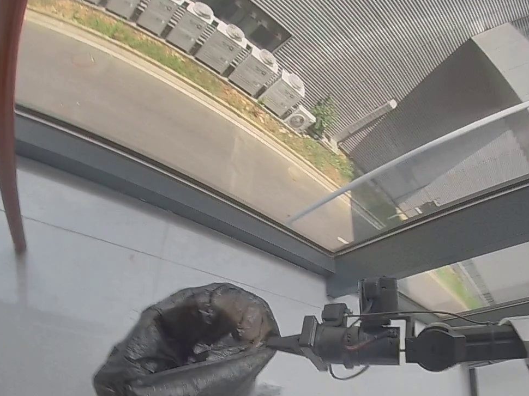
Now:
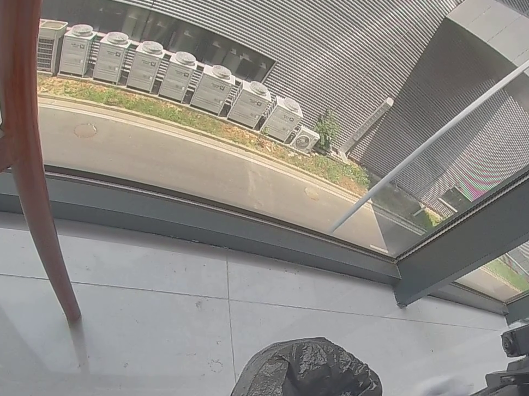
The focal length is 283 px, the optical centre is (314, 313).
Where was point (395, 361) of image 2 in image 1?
hidden
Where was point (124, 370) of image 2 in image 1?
[54, 303]
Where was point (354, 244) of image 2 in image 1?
[297, 232]
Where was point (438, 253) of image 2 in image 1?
[371, 258]
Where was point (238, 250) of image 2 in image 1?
[181, 216]
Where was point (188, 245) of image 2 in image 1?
[136, 202]
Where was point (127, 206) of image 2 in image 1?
[88, 157]
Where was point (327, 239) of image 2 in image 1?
[269, 222]
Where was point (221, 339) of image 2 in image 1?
[145, 292]
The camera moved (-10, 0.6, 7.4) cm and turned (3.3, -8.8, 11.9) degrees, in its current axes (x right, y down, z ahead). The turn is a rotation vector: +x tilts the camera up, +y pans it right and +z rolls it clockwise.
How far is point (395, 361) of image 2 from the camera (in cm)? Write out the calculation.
Match in image 1: hidden, so can't triangulate
Estimated depth ≈ 89.5 cm
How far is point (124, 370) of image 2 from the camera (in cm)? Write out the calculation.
Match in image 1: (54, 303)
Lens distortion: too large to triangulate
Estimated depth ≈ 43.7 cm
